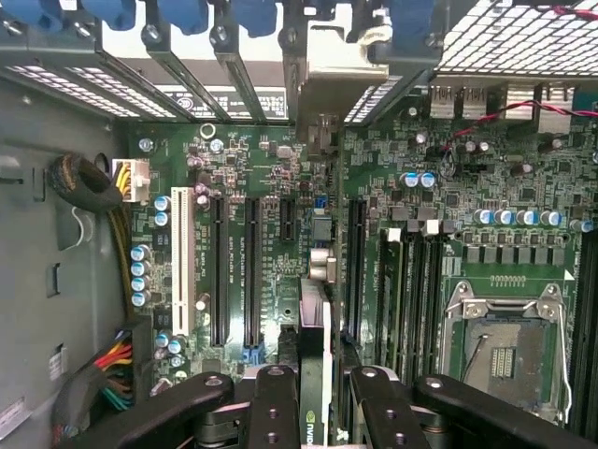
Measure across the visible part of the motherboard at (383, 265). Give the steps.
Real size ≈ 26.9 cm
Opposite edges: (134, 260), (577, 270)
Size in the image = √((577 - 134)² + (270 - 260)²) = 443 px
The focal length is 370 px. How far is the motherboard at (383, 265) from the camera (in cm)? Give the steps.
Distance from the camera = focal length × real size / size in the image = 370 × 26.9 / 443 = 22.5 cm
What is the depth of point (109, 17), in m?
0.099
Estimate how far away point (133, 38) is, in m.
0.109
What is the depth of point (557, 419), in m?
0.230
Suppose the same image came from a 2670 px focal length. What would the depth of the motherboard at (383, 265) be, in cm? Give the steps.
Distance from the camera = focal length × real size / size in the image = 2670 × 26.9 / 443 = 162.1 cm
